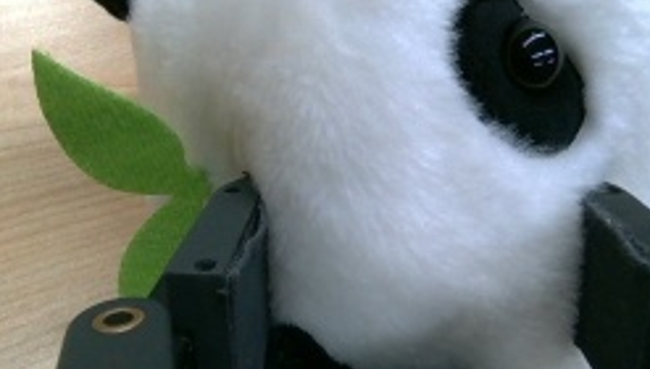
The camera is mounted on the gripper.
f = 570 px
Give the depth of the spot at column 182, row 130 relative to the camera. In millimetres, please.

It's about 104 millimeters away.

Give me the range from the camera to the spot at column 232, row 346. In millimetres, please.

Somewhere near 68 millimeters.

Give the depth of the spot at column 548, row 267 relative to the camera. In millimetres, please.

I'd estimate 79 millimeters.

Calculate the distance from the spot at column 261, row 278 to the spot at column 561, row 288. In millimetres, please.

They're about 43 millimeters apart.

what depth is the spot at column 443, row 30 at
In millimetres, please.

It's about 81 millimeters away.

